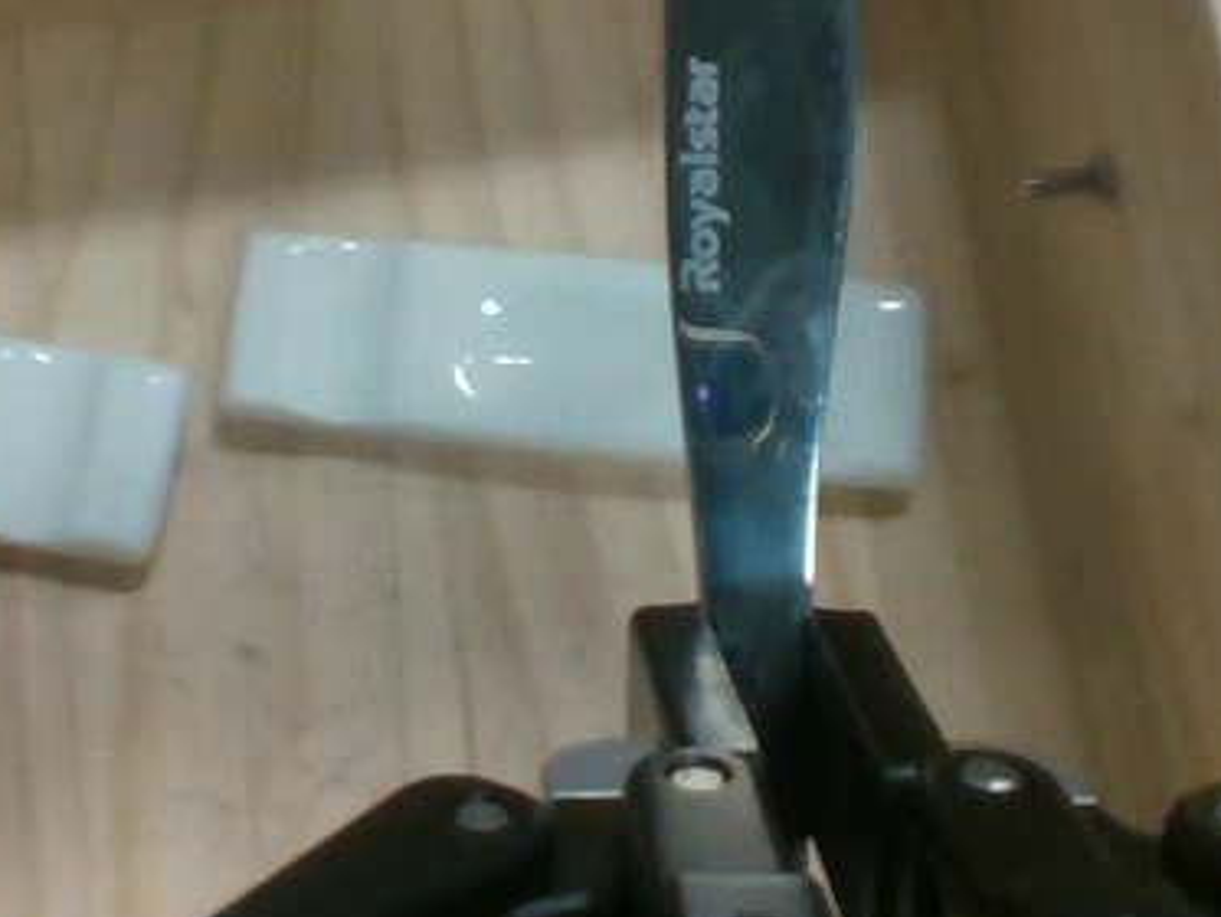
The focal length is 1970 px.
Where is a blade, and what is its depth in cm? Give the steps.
Position in the image: (741, 168)
Edge pixels: (669, 122), (852, 122)
Apparent size = 852 − 669 = 183 px
True size ≈ 1.6 cm
Depth = focal length × true size ÷ apparent size = 1970 × 1.6 ÷ 183 = 17.2 cm
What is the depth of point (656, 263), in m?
0.313
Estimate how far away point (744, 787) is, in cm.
14.0
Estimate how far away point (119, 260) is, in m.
0.327
